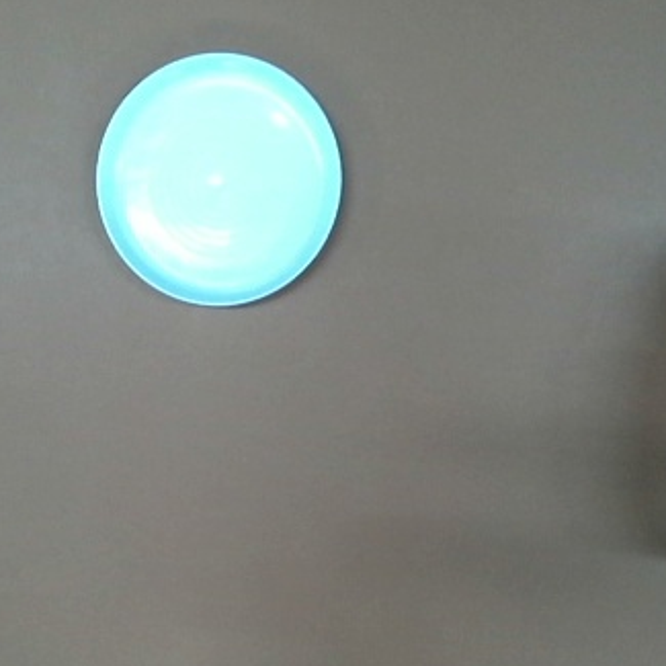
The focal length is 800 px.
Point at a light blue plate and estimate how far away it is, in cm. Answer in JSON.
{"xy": [218, 156], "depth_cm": 60.5}
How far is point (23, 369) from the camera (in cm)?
64.3
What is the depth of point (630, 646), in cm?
64.8
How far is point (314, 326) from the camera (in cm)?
62.5
